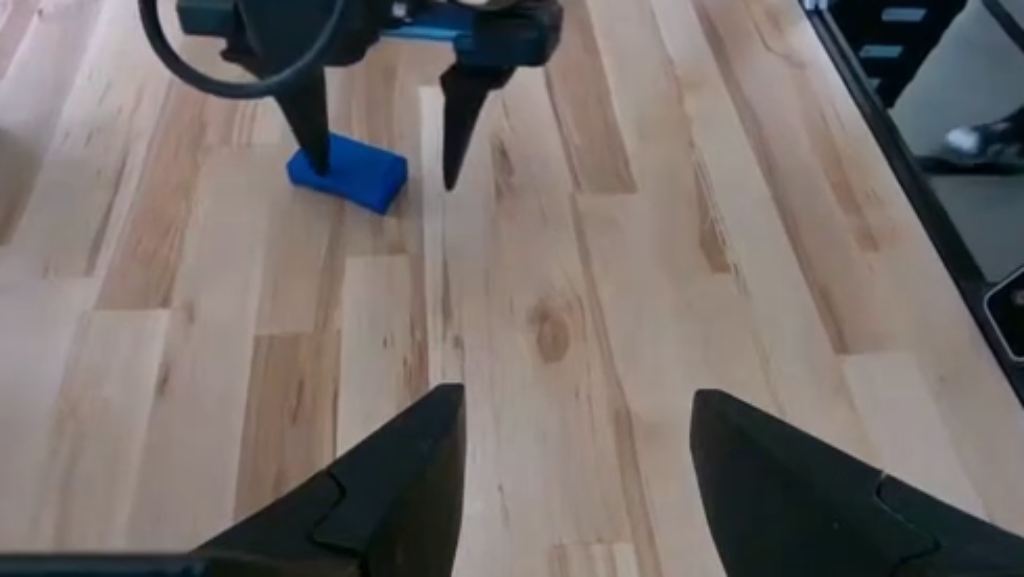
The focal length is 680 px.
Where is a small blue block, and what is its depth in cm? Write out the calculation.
Location: (368, 170)
Opposite edges: (338, 195), (356, 143)
Apparent size = √((356 − 338)² + (195 − 143)²) = 55 px
Physical size ≈ 3.3 cm
Distance from the camera = focal length × physical size / apparent size = 680 × 3.3 / 55 = 40.8 cm
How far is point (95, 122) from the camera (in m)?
0.42
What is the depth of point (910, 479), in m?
0.33
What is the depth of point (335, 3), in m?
0.26
